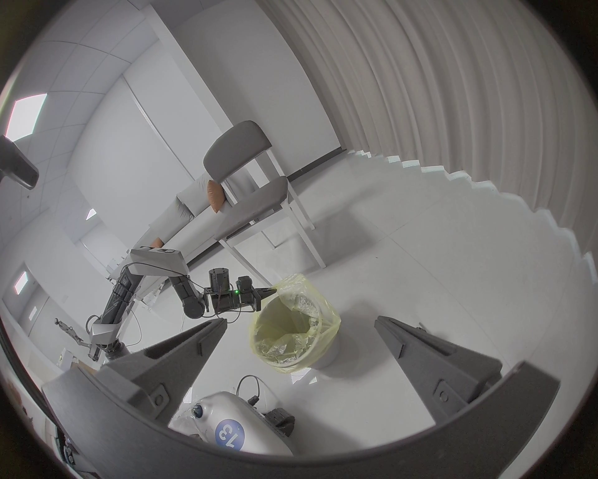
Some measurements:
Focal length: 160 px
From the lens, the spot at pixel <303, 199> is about 62.7 in away.
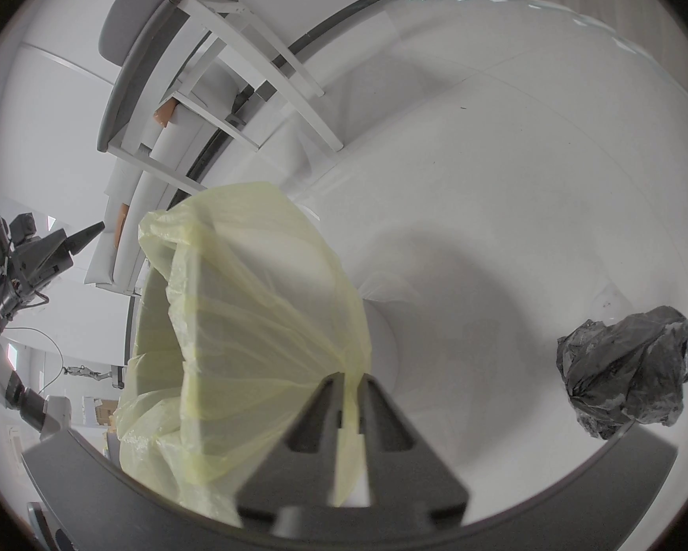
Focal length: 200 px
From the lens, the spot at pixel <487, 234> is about 8.7 in away.
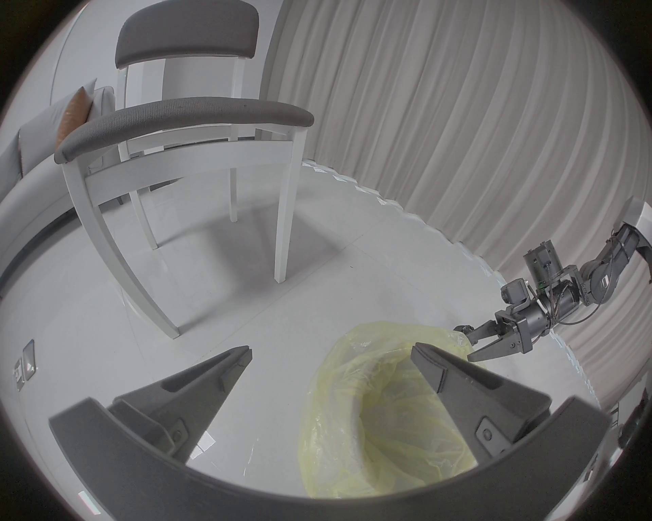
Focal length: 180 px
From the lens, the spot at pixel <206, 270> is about 19.5 in away.
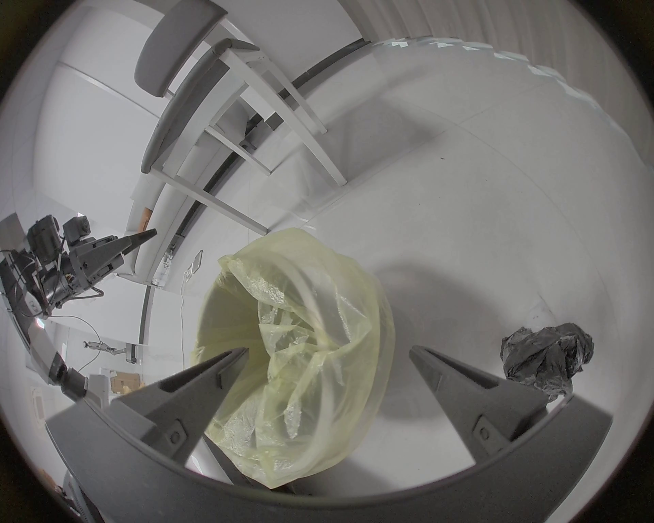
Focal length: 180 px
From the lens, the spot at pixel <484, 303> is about 8.8 in away.
